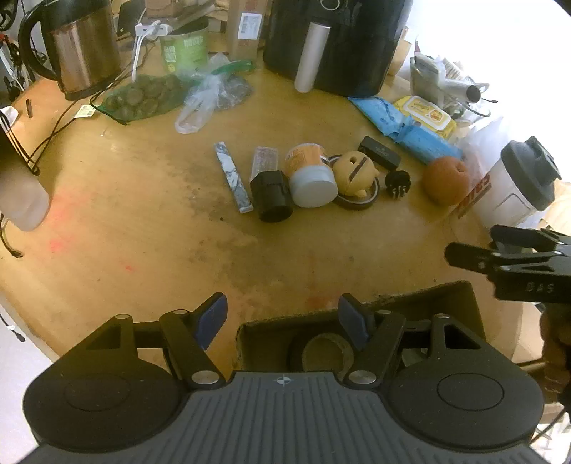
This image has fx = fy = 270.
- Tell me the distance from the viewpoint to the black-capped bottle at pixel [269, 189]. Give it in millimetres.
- Estimated at 289 millimetres.
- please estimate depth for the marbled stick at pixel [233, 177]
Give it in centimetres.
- Roughly 32 centimetres from the viewpoint.
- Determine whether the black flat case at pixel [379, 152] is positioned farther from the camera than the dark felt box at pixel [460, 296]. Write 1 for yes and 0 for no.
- 1
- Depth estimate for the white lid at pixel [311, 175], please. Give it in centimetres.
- Roughly 29 centimetres.
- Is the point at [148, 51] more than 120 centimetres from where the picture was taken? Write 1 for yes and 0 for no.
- 0
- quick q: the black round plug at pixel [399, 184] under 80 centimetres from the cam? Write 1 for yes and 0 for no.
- 1
